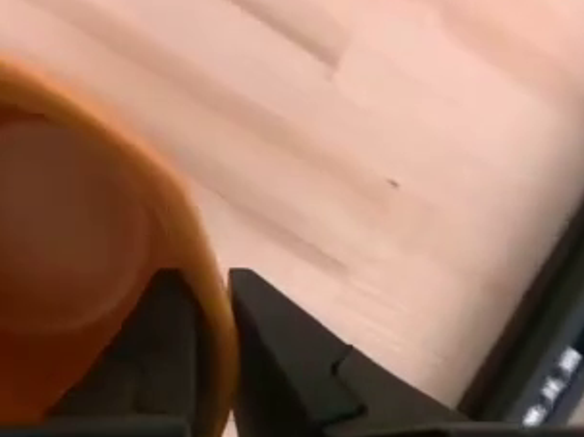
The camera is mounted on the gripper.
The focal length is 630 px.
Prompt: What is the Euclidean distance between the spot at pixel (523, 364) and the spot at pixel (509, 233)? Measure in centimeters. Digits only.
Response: 4.0

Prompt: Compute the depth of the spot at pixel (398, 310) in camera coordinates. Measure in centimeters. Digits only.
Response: 21.1

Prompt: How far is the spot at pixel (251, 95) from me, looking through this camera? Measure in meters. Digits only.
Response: 0.185

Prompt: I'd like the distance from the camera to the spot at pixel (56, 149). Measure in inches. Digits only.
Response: 5.8

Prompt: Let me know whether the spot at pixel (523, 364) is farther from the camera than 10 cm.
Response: Yes

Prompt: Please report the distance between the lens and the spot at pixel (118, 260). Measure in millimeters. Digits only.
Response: 156

